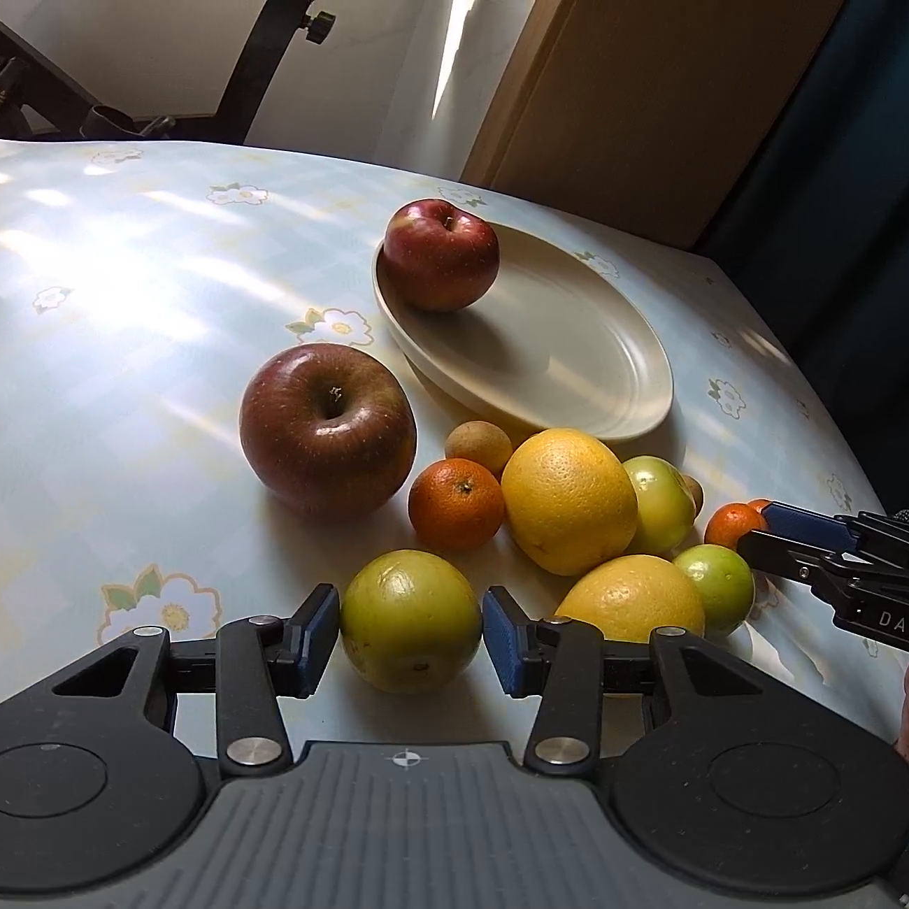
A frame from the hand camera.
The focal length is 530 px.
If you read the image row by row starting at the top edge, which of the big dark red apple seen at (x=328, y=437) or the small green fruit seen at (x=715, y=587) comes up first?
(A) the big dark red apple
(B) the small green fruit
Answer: A
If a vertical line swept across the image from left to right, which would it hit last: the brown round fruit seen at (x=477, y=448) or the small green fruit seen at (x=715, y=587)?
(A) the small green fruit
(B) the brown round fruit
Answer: A
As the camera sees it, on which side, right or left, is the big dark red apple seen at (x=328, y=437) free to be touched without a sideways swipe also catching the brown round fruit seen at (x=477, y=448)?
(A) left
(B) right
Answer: A
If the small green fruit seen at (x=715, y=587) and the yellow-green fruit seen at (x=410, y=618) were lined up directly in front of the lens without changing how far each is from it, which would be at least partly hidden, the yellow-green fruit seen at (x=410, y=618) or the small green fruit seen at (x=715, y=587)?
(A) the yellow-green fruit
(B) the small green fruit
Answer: B
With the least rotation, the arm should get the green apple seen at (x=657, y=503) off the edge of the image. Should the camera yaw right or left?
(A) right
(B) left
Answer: B
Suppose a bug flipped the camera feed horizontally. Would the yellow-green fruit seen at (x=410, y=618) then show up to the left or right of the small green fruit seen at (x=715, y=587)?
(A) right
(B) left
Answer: A
